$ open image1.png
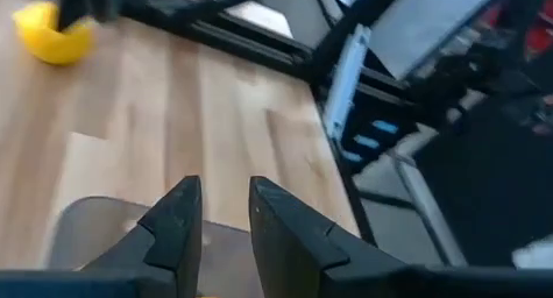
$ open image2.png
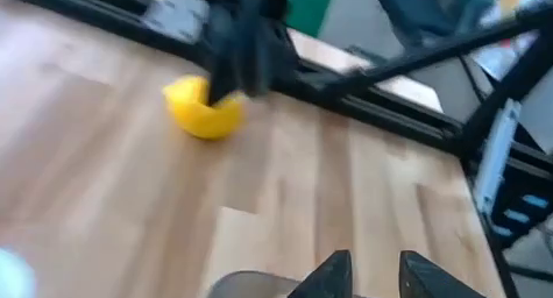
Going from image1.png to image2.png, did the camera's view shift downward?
no
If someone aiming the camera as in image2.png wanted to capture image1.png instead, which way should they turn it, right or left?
right
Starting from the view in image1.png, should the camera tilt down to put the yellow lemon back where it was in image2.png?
no
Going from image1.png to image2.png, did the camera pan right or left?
left
